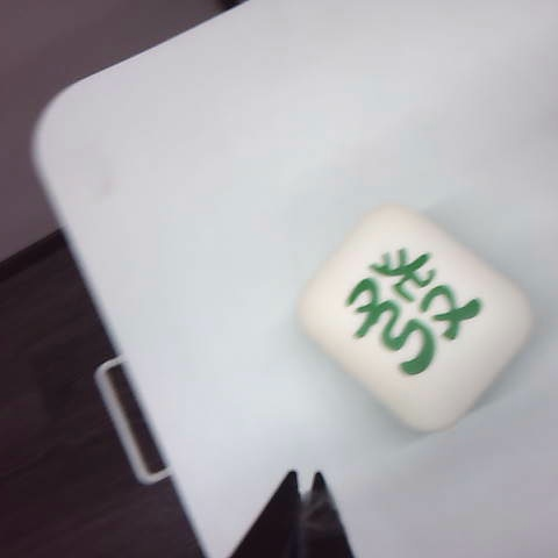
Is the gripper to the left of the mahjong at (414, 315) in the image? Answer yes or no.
yes
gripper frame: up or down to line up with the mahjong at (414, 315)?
Down.
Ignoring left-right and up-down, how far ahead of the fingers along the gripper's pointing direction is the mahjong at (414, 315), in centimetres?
About 14.0 centimetres.
